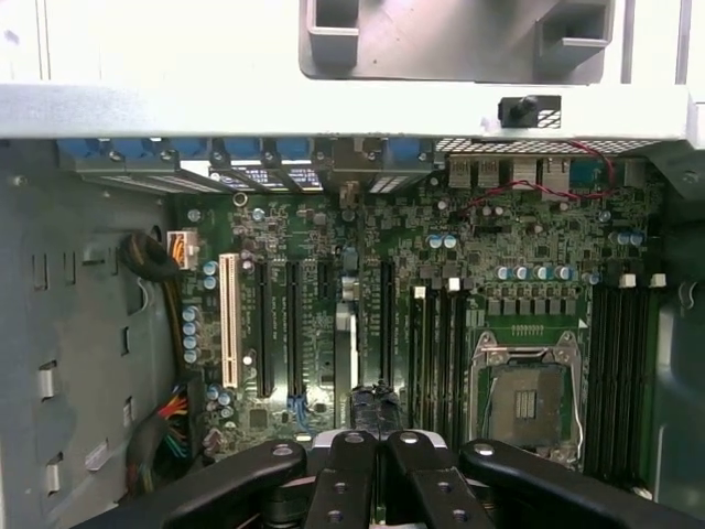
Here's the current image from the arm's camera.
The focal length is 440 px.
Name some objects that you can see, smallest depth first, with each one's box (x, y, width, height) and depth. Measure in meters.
1. white PCI slot: [219, 253, 21, 135], 0.271 m
2. blue capacitor: [203, 261, 15, 15], 0.278 m
3. blue capacitor: [182, 305, 17, 17], 0.279 m
4. blue capacitor: [182, 322, 16, 14], 0.279 m
5. blue capacitor: [183, 336, 15, 13], 0.280 m
6. black memory slot: [406, 289, 18, 140], 0.280 m
7. black memory slot: [254, 262, 20, 136], 0.280 m
8. blue capacitor: [183, 348, 16, 16], 0.281 m
9. blue capacitor: [496, 267, 14, 13], 0.281 m
10. blue capacitor: [629, 231, 15, 16], 0.282 m
11. black memory slot: [379, 261, 16, 127], 0.282 m
12. black memory slot: [420, 291, 16, 140], 0.284 m
13. blue capacitor: [206, 385, 15, 16], 0.284 m
14. black memory slot: [285, 261, 19, 135], 0.285 m
15. black memory slot: [434, 290, 19, 150], 0.290 m
16. green computer motherboard: [175, 171, 487, 303], 0.291 m
17. black memory slot: [446, 294, 22, 157], 0.296 m

